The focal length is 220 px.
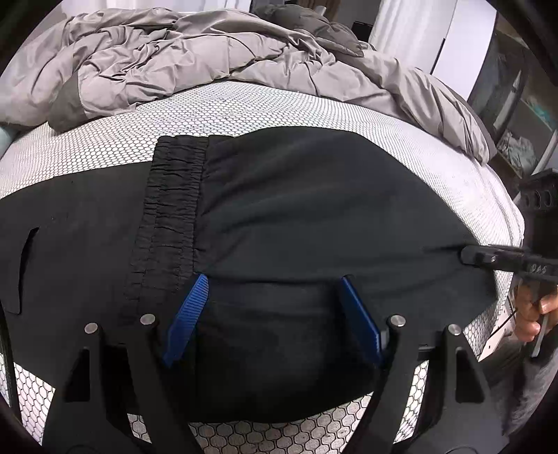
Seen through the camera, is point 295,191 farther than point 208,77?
No

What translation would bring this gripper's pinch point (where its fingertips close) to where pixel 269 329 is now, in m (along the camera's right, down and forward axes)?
(-0.002, 0.034, -0.006)

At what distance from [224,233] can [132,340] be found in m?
0.110

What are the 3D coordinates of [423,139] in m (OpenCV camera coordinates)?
(0.513, -0.281, 0.564)

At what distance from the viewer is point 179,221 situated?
0.539ft

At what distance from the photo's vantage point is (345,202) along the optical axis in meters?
0.193

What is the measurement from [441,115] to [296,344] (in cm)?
92.0

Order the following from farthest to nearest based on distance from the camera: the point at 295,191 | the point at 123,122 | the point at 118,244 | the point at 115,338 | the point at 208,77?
the point at 208,77
the point at 123,122
the point at 295,191
the point at 118,244
the point at 115,338

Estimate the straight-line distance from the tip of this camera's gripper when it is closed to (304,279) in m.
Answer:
0.029

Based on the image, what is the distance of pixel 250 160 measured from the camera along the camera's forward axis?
214mm

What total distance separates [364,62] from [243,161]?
2.395 ft

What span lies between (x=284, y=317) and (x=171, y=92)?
1.584 ft

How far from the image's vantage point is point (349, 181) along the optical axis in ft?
0.678

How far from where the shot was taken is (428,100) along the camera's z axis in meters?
0.561

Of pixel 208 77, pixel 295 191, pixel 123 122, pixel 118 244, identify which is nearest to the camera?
pixel 118 244

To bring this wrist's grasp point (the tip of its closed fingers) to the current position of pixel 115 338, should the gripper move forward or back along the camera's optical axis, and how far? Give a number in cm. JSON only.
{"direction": "back", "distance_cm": 6.9}

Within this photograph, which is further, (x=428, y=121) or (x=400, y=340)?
(x=428, y=121)

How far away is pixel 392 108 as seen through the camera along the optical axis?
624mm

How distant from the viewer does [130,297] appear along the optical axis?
123 millimetres

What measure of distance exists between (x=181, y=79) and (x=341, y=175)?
442 millimetres

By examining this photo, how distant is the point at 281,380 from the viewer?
10.5 cm

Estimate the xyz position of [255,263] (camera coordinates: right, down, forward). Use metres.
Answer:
(-0.013, 0.030, 0.152)

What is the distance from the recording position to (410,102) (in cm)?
59.0

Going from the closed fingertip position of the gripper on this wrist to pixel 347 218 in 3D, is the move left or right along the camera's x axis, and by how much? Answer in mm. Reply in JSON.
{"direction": "right", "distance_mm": 67}

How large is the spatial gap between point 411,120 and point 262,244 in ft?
2.784

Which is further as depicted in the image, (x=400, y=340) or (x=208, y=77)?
(x=208, y=77)

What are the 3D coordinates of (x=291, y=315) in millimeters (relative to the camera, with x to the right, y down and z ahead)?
(12, 61, 131)
